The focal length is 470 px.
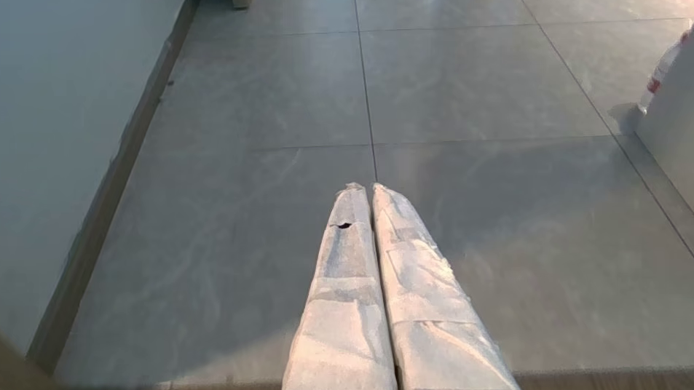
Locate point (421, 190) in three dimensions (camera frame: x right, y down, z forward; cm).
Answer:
(16.7, -0.7, 110.0)

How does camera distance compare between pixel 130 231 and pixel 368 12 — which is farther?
pixel 368 12

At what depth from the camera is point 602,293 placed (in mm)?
897

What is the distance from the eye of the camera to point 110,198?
3.369 feet

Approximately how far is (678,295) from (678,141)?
376 mm

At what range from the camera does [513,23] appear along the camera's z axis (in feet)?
5.545

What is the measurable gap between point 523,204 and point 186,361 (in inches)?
30.10

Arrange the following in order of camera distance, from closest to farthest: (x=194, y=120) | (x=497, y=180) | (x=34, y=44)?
(x=34, y=44), (x=497, y=180), (x=194, y=120)

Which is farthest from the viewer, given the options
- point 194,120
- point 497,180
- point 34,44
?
point 194,120

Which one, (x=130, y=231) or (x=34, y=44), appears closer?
(x=34, y=44)

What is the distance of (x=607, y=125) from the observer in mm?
1268

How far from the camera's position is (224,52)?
157.8 cm

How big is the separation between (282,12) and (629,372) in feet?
5.112

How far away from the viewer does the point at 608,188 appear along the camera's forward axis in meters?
1.102

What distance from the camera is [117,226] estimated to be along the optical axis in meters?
1.022

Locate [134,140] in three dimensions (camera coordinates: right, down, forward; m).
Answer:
(-0.532, -0.135, 1.178)

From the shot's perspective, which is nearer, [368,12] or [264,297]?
[264,297]

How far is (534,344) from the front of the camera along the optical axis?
0.823 metres

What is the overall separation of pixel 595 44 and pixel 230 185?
1237mm

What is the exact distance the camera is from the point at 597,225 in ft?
3.351

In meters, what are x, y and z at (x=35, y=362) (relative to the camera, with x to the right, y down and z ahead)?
(-0.499, 0.268, 0.723)

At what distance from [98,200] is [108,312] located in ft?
0.814

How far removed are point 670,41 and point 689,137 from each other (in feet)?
2.324
